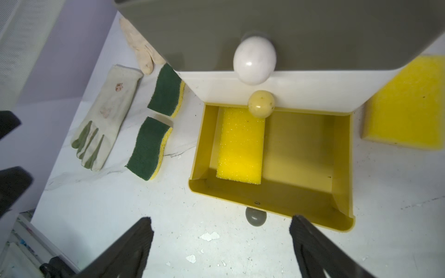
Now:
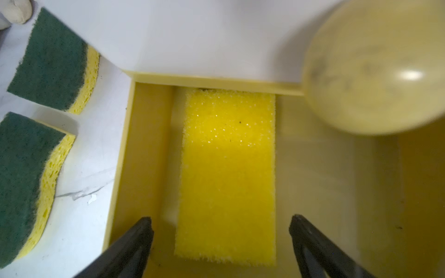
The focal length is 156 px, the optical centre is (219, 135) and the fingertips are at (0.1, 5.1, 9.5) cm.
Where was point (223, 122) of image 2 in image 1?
[240, 121]
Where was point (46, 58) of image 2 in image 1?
[164, 92]
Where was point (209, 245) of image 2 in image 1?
[231, 173]
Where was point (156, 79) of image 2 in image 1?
[213, 105]
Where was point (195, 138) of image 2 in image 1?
[227, 128]
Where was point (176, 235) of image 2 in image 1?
[217, 169]
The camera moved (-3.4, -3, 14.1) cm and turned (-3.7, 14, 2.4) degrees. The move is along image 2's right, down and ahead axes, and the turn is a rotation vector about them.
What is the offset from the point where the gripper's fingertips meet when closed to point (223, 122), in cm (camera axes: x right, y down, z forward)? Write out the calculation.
Match in image 1: (240, 121)
Lens distortion: small
With the camera's turn undone = (240, 121) rotated by (3.7, -14, -2.4) degrees = (201, 111)
Disparity in x = 201 - 223 = -22 px
Pixels from centre = 201 - 219 = -18 px
Depth = (focal length × move right - pixels from centre × move ahead) / disparity = (156 × (-3.4) - (-18) × 14.1) / (-22) = (-530.4 - (-253.8)) / (-22) = -276.6 / (-22) = 12.6 cm
Right of the camera = (x - centre x) × depth / focal length = (223 - 219) × 12.6 / 156 = 0.3 cm
Down from the camera = (y - centre y) × depth / focal length = (122 - 135) × 12.6 / 156 = -1.0 cm
From the fingertips = (right, down, depth) - fingertips = (0.3, -1.0, 12.6) - (0.1, 5.1, 9.5) = (0.2, -6.1, 3.1) cm
If I closed now, would that point be between the fingertips? no
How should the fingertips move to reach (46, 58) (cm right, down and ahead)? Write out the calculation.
Match in image 1: (164, 92)
Lens distortion: small
With the camera's turn undone = (164, 92) rotated by (3.7, -14, -2.4) degrees = (112, 78)
Disparity in x = 112 - 46 = 66 px
Pixels from centre = 112 - 219 = -107 px
Depth = (focal length × move right - pixels from centre × move ahead) / disparity = (156 × (-3.4) - (-107) × 14.1) / 66 = (-530.4 - (-1508.7)) / 66 = 978.3 / 66 = 14.8 cm
Right of the camera ≈ -16.6 cm
Down from the camera ≈ -6.9 cm
From the fingertips = (right, down, depth) - fingertips = (-16.6, -6.9, 14.8) - (0.1, 5.1, 9.5) = (-16.7, -12.0, 5.3) cm
If I closed now, would that point be between the fingertips? no
